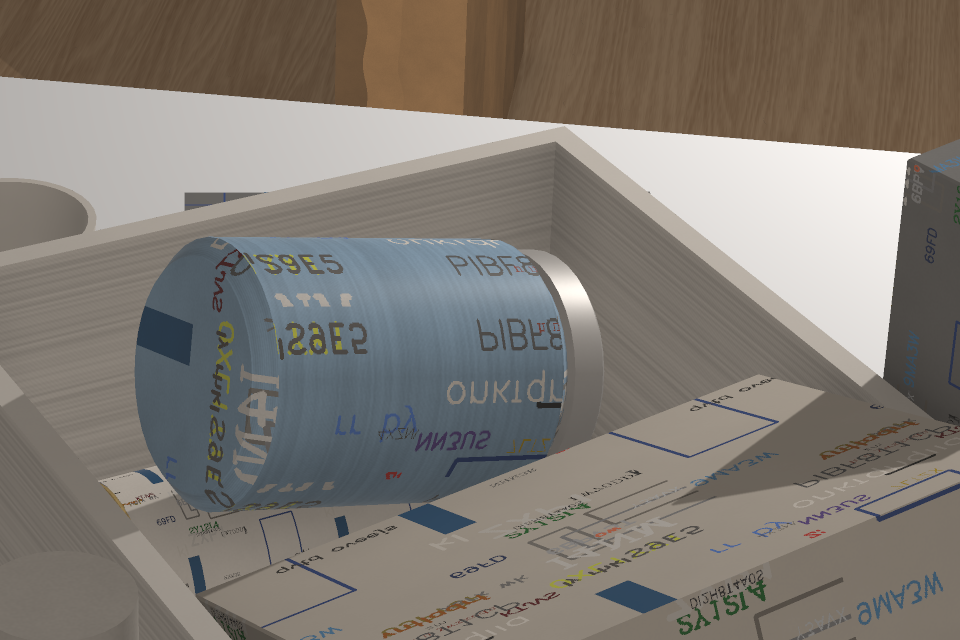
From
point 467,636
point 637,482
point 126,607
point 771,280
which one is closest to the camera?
point 126,607

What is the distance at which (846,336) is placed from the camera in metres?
1.357

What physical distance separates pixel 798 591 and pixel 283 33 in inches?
93.68

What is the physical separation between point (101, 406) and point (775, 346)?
0.781 ft

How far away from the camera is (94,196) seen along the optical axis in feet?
4.715

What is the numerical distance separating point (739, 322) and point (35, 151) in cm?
43.8

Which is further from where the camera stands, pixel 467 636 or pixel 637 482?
pixel 637 482

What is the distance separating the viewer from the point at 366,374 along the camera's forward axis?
1042 millimetres

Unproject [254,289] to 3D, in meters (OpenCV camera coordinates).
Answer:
(-0.069, -0.009, 1.032)

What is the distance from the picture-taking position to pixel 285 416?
102.8 cm

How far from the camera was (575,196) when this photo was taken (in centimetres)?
122.6

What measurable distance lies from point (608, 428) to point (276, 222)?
0.152m

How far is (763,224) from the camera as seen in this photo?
4.715 ft

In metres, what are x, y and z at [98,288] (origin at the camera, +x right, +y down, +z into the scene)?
(-0.131, -0.011, 1.158)

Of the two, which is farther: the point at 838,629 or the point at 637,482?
the point at 637,482

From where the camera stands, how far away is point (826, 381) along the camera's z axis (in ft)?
3.621

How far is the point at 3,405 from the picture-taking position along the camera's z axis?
105.7 centimetres

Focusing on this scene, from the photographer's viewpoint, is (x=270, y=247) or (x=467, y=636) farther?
(x=270, y=247)

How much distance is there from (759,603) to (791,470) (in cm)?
7.9

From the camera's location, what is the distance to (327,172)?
1.464m

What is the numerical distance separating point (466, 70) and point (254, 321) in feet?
5.428

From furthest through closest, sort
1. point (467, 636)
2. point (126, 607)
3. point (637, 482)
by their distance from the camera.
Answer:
1. point (637, 482)
2. point (467, 636)
3. point (126, 607)

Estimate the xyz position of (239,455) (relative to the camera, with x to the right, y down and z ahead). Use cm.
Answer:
(-7.3, 4.1, 103.3)
